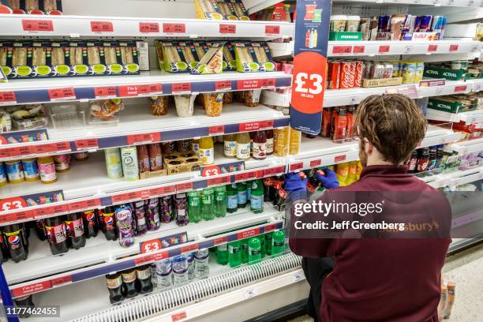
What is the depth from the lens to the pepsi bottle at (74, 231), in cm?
209.0
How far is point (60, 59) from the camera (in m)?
1.89
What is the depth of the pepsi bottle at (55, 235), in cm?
202.0
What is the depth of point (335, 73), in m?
2.58
